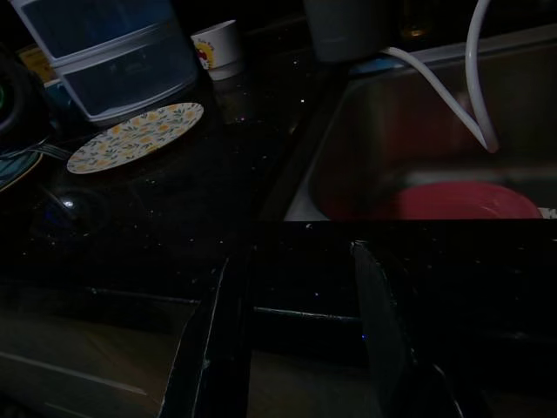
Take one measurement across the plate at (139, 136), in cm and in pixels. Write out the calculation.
True size ≈ 19.7 cm
Endpoints: (68, 169), (202, 107)
Size in pixels = √((202 - 68)² + (169 - 107)²) = 148 px
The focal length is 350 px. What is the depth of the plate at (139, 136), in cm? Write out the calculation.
Distance = focal length · true size / size in pixels = 350 · 19.7 / 148 = 46.6 cm
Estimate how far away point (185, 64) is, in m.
0.65
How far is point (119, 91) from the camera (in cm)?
61.6
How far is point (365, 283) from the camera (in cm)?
9.6
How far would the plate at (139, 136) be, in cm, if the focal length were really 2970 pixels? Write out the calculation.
Distance = focal length · true size / size in pixels = 2970 · 19.7 / 148 = 395.3 cm
